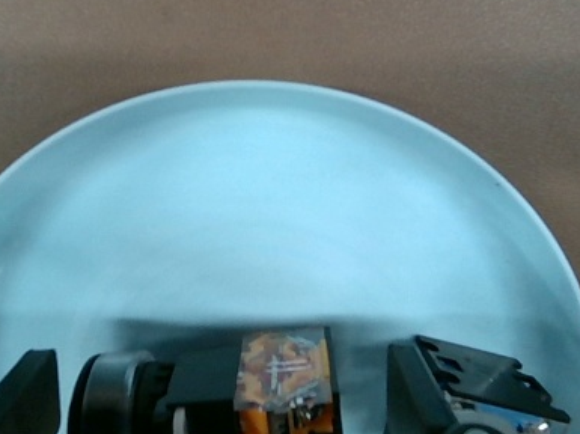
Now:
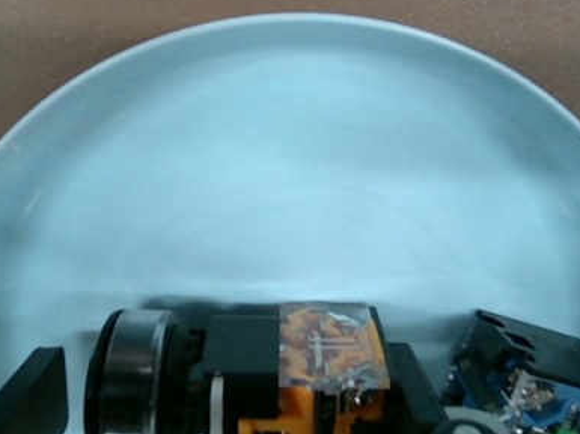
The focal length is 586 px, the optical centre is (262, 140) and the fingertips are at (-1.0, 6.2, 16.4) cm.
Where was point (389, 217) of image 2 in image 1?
[336, 253]
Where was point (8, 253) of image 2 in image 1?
[2, 277]
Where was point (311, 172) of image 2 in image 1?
[266, 214]
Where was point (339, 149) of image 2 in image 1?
[290, 194]
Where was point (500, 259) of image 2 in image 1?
[437, 288]
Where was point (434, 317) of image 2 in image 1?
[378, 341]
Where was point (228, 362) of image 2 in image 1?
[191, 392]
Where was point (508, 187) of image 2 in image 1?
[442, 224]
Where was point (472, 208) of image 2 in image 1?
[410, 243]
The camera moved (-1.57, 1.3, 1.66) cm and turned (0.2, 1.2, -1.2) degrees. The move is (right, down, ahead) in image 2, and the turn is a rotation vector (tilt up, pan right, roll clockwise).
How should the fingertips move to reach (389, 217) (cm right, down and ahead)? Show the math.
In image 1: (336, 253)
Lens distortion: small
Without the rotation = (336, 253) rotated by (-0.2, -1.2, 1.2) degrees = (321, 256)
Parallax in x = 321 - 389 = -68 px
Pixels from centre = 321 - 262 = 59 px
Depth = (focal length * move right - pixels from centre * move ahead) / parallax = (586 * (-1.57) - 59 * 1.66) / (-68) = (-920.02 - 97.94) / (-68) = -1017.96 / (-68) = 15.0 cm
Right of the camera = (x - centre x) * depth / focal length = (389 - 262) * 15.0 / 586 = 3.3 cm
Down from the camera = (y - centre y) * depth / focal length = (217 - 140) * 15.0 / 586 = 2.0 cm
From the fingertips = (right, down, depth) - fingertips = (3.3, 2.0, 15.0) - (-1.0, 6.2, 16.4) = (4.3, -4.2, -1.4) cm
Is that point where the fingertips would close? no
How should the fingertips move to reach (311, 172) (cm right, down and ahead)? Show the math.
In image 1: (266, 214)
Lens distortion: small
Without the rotation = (266, 214) rotated by (-0.2, -1.2, 1.2) degrees = (252, 216)
Parallax in x = 252 - 311 = -59 px
Pixels from centre = 252 - 262 = -10 px
Depth = (focal length * move right - pixels from centre * move ahead) / parallax = (586 * (-1.57) - (-10) * 1.66) / (-59) = (-920.02 - (-16.6)) / (-59) = -903.42 / (-59) = 15.3 cm
Right of the camera = (x - centre x) * depth / focal length = (311 - 262) * 15.3 / 586 = 1.3 cm
Down from the camera = (y - centre y) * depth / focal length = (172 - 140) * 15.3 / 586 = 0.8 cm
From the fingertips = (right, down, depth) - fingertips = (1.3, 0.8, 15.3) - (-1.0, 6.2, 16.4) = (2.3, -5.4, -1.1) cm
Is that point where the fingertips would close? no
